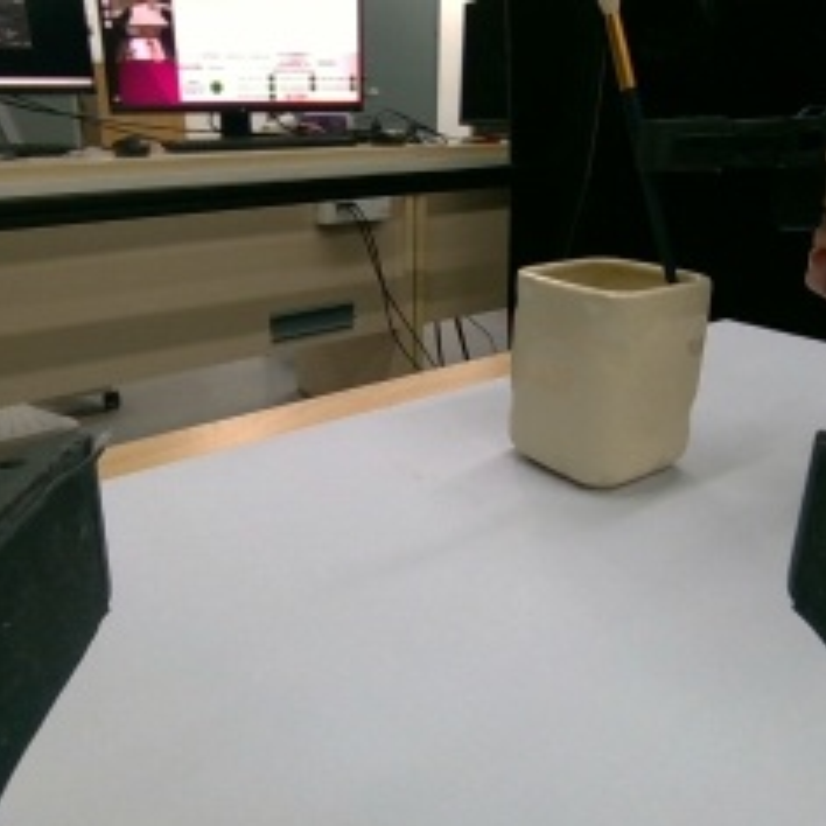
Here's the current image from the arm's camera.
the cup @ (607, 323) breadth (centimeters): 9.7
